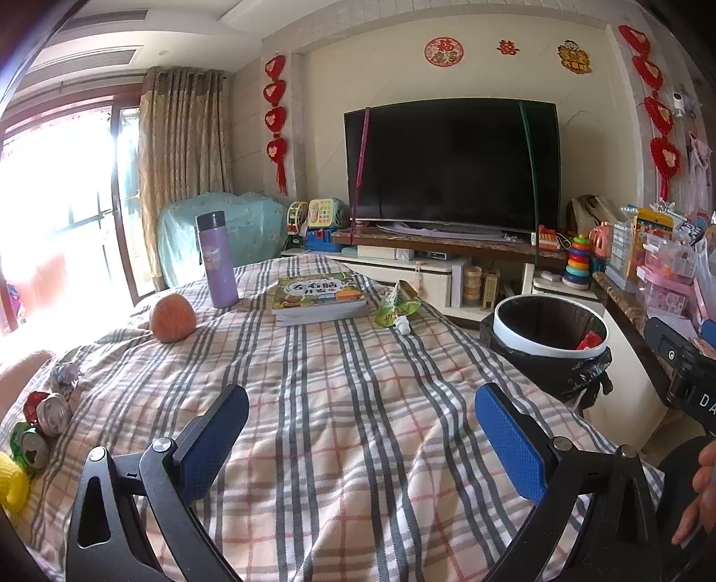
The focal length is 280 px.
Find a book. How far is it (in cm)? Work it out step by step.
Location: (331, 293)
Edge pixels: (273, 301), (362, 293)
Span in the image = √((362 - 273)² + (301 - 293)²) = 89 px
Actual span ≈ 15.7 cm
Depth = focal length × actual span / span in the image = 280 × 15.7 / 89 = 49.4 cm
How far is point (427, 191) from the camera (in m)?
1.356
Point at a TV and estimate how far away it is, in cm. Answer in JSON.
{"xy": [441, 160], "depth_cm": 123.7}
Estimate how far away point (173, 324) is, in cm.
38.8
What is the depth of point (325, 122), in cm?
165.9
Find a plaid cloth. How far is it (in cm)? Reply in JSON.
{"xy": [361, 467], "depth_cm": 19.6}
